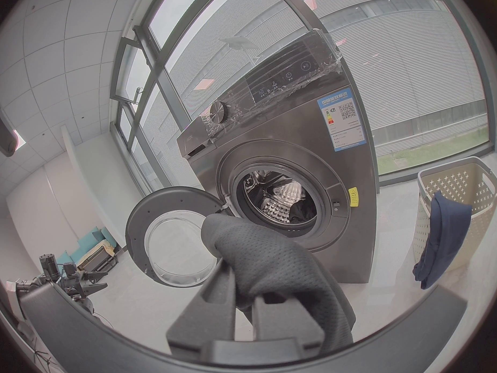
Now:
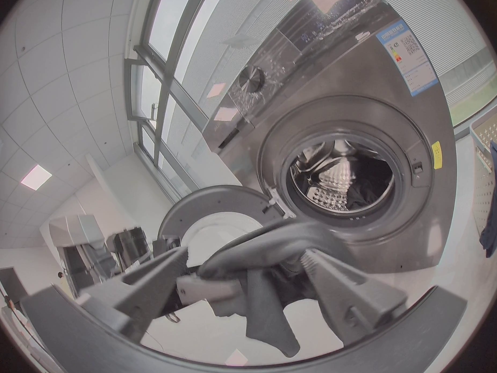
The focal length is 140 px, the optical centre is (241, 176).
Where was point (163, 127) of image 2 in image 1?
[143, 112]
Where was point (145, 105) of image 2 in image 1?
[130, 86]
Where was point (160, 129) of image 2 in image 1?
[140, 114]
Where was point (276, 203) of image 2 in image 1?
[228, 208]
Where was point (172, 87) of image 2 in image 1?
[160, 77]
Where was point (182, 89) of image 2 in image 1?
[169, 80]
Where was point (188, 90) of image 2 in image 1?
[174, 81]
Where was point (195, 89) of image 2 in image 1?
[182, 81]
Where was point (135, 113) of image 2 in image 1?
[118, 93]
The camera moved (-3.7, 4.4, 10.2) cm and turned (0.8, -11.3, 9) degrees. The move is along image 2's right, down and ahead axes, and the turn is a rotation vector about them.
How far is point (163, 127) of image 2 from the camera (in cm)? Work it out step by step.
Same point in image 1: (143, 112)
Lens distortion: too large to triangulate
Depth ≈ 219.9 cm
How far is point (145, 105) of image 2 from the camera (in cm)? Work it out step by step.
Same point in image 1: (130, 86)
Lens distortion: too large to triangulate
Depth ≈ 212.6 cm
